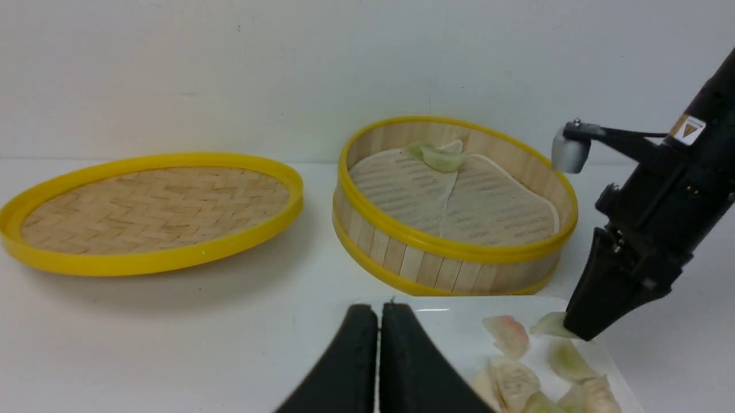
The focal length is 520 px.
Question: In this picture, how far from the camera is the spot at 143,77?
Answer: Around 56.5 cm.

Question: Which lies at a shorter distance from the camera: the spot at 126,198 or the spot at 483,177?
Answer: The spot at 126,198.

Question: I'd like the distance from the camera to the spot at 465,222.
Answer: Around 57.3 cm.

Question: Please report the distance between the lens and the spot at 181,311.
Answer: Around 44.9 cm.

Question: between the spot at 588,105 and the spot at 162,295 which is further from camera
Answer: The spot at 588,105.

